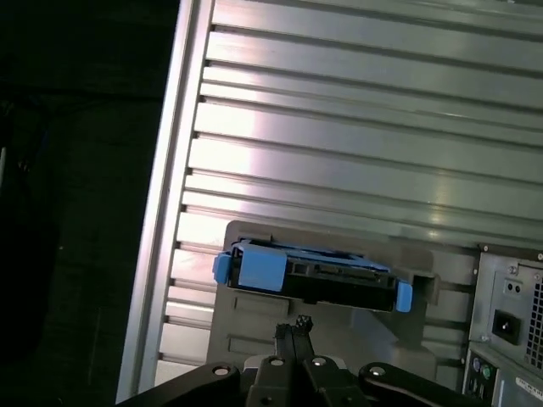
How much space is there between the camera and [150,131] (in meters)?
1.179

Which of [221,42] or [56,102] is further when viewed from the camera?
[56,102]

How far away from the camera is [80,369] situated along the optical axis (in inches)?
45.57

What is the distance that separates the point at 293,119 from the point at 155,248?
0.203 m

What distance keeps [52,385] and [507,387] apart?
4.518ft

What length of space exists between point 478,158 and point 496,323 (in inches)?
6.65

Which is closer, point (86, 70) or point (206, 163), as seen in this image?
point (206, 163)

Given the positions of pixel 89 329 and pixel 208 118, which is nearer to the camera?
pixel 208 118

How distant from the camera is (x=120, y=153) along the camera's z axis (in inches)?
46.49

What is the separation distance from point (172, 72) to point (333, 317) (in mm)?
311

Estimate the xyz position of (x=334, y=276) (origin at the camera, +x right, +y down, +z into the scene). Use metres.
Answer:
(0.039, 0.041, 0.202)

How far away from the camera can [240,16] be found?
1.196 feet

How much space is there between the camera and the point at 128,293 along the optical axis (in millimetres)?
1161

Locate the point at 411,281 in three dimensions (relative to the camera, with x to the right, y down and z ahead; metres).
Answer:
(0.129, 0.067, 0.307)

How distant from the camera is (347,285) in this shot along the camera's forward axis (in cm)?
20.1

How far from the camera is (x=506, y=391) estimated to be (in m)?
0.282

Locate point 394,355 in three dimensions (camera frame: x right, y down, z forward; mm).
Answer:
(78, 93, 211)

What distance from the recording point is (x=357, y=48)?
36.1cm

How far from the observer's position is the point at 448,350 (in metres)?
0.351

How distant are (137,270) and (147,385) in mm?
122

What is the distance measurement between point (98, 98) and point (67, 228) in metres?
0.465
